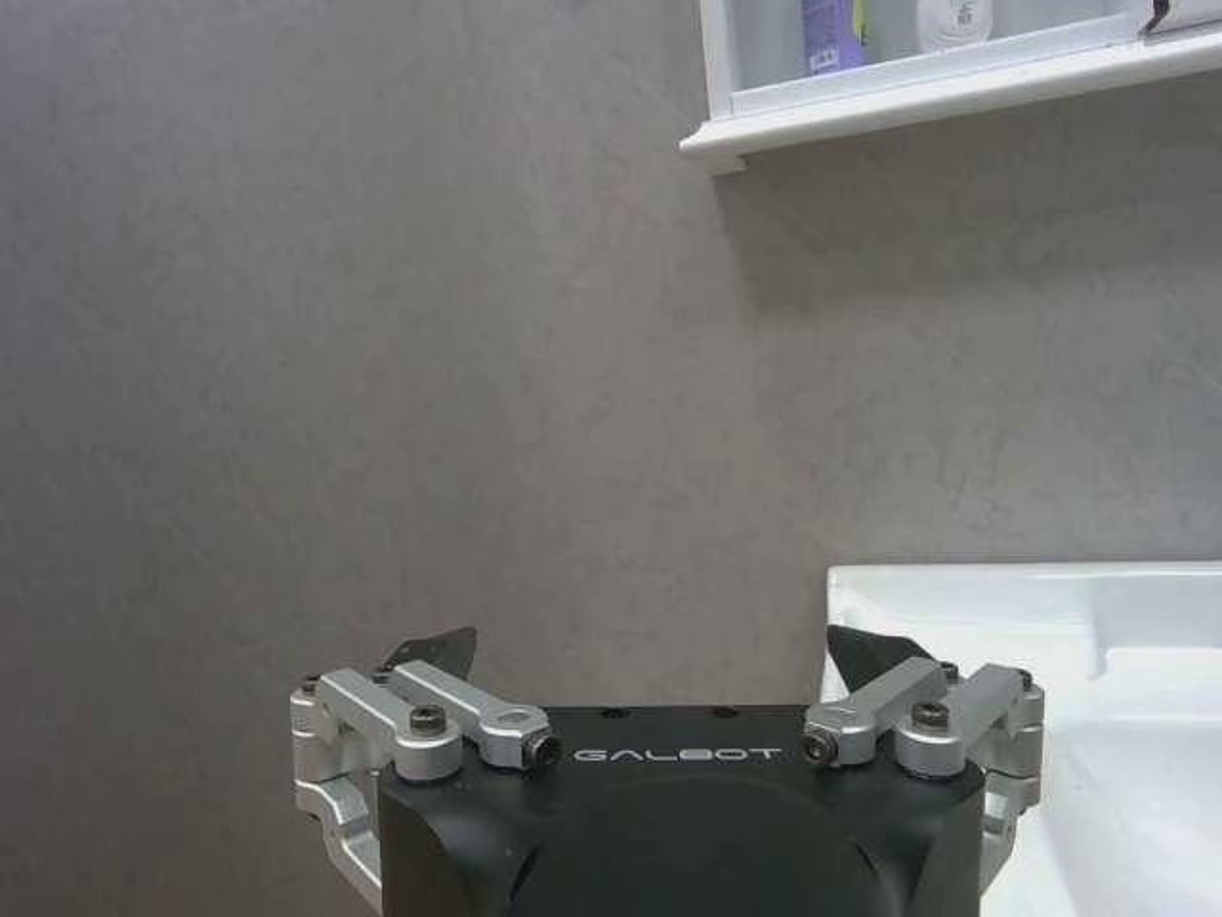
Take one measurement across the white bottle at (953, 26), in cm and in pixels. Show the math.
Real size ≈ 4.7 cm
Edges: (917, 26), (991, 26)
Size in pixels = 991 − 917 = 74 px
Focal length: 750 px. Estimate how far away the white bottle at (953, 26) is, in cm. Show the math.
Distance = focal length × real size / size in pixels = 750 × 4.7 / 74 = 47.6 cm
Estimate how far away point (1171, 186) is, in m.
0.558
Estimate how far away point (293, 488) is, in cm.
87.7
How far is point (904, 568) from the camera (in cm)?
67.8
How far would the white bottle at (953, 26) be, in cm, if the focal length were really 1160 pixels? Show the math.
Distance = focal length × real size / size in pixels = 1160 × 4.7 / 74 = 73.7 cm
